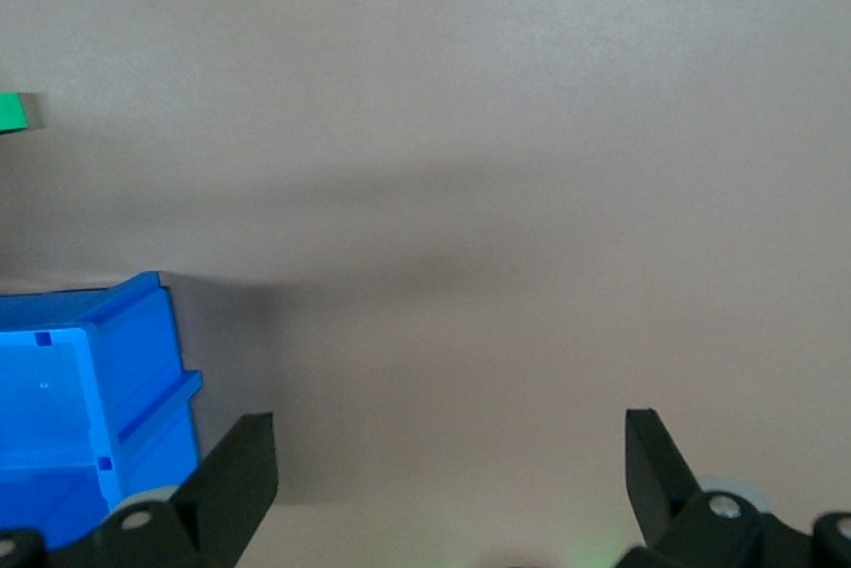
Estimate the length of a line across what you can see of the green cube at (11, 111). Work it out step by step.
True size ≈ 3.9 cm
Opposite edges: (11, 93), (11, 131)
Apparent size = 131 - 93 = 38 px
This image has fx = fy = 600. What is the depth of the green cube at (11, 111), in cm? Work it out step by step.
Depth = focal length × true size / apparent size = 600 × 3.9 / 38 = 61.6 cm
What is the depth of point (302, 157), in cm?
59.4
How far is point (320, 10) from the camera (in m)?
0.562
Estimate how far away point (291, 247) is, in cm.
61.5
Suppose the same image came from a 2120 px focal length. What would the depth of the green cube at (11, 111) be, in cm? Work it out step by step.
Depth = focal length × true size / apparent size = 2120 × 3.9 / 38 = 217.6 cm
